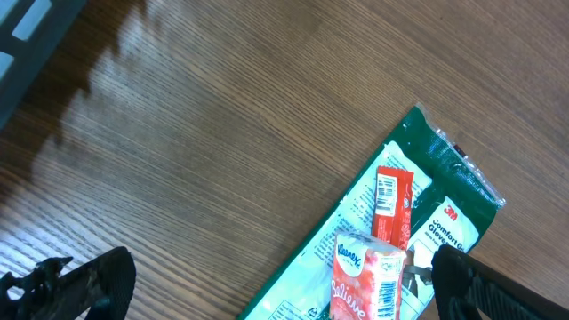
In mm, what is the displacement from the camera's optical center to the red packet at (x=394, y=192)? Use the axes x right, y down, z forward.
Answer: [87, 25, 230]
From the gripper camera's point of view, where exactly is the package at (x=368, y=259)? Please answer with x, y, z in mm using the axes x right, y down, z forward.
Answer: [54, 65, 189]
